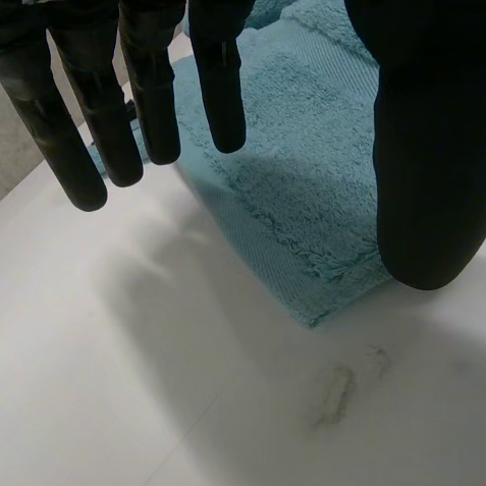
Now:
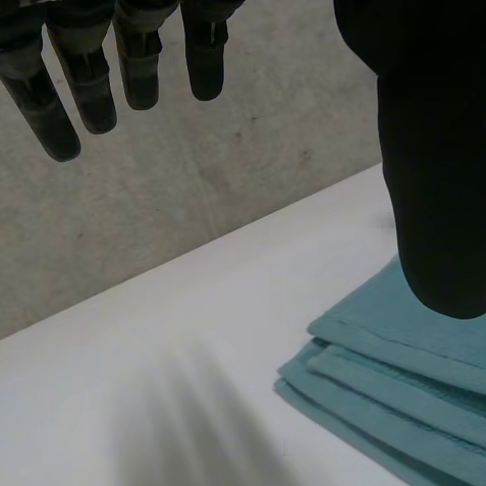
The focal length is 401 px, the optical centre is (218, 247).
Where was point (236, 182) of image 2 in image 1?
out of view
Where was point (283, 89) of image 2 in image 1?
out of view
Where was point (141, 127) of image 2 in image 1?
out of view
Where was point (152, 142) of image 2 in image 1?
out of view
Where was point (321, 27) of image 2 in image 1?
out of view
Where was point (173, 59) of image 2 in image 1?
out of view
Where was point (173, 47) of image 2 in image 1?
out of view
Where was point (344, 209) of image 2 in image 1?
out of view
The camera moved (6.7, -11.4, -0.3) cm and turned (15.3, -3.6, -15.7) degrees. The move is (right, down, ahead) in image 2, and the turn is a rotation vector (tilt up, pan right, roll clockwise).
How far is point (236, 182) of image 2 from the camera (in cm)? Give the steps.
In image 1: out of view, so can't triangulate
Estimated depth ≈ 70.1 cm
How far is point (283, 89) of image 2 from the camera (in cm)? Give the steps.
In image 1: out of view, so can't triangulate
Estimated depth ≈ 69.7 cm
